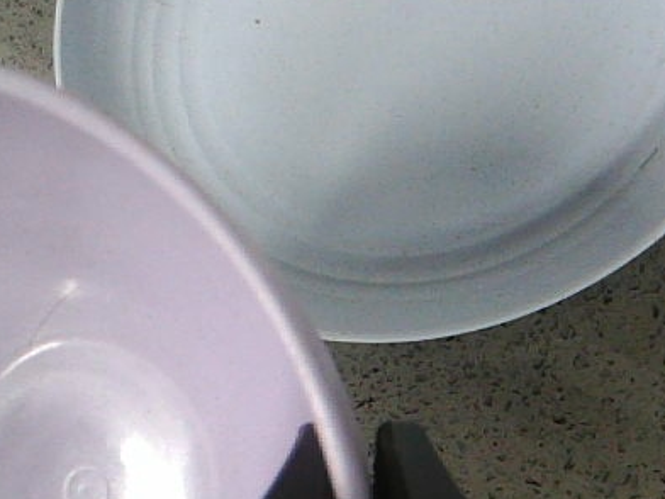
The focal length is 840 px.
pixel (x=470, y=313) depth (cm) ... 21.1
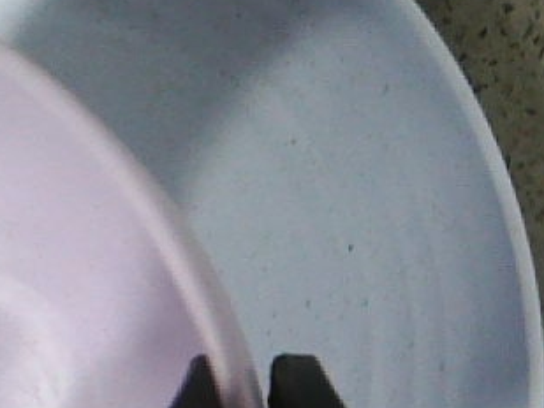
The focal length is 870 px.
pixel (x=111, y=250) depth (cm) ... 13.8
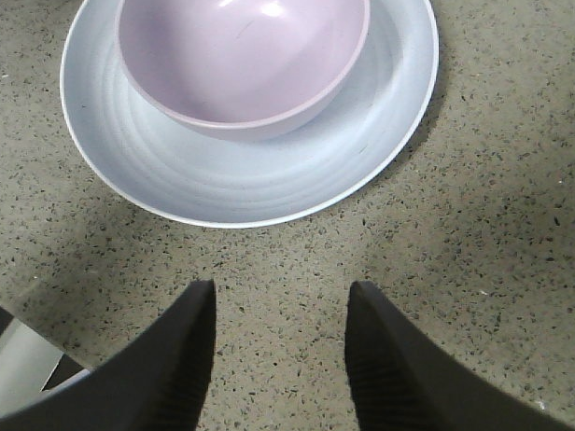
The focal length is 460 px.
pixel (x=300, y=172) depth (cm) ... 25.5
